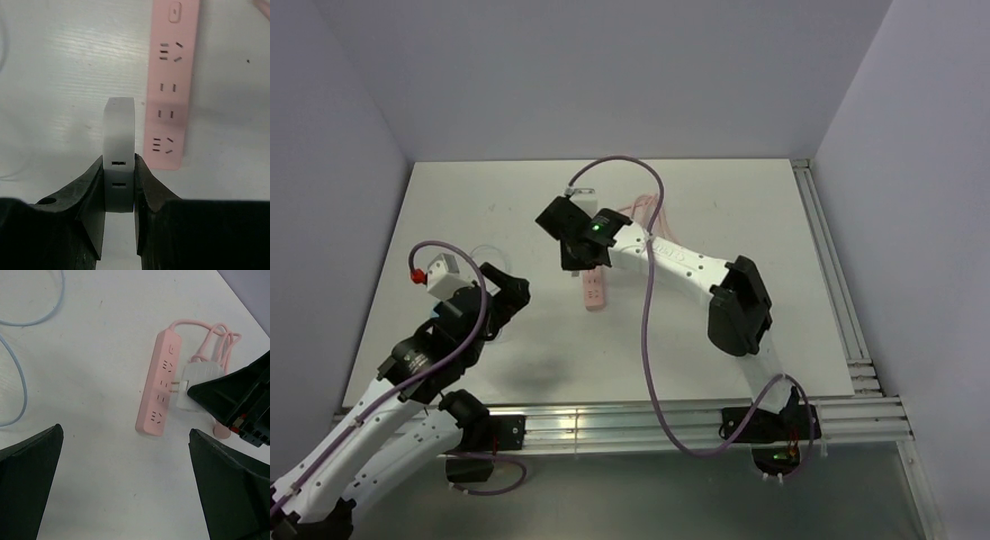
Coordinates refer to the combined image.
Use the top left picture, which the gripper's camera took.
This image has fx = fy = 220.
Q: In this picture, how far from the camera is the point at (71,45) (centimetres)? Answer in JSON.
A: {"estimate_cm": 26.1}
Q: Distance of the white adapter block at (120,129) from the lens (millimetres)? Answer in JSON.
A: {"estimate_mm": 115}
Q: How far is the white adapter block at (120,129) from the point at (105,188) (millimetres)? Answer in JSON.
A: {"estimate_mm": 35}
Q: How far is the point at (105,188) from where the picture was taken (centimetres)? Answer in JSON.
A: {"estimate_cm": 9.0}
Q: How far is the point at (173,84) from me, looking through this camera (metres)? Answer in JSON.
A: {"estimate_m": 0.231}
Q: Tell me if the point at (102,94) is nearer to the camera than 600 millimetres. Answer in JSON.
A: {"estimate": true}
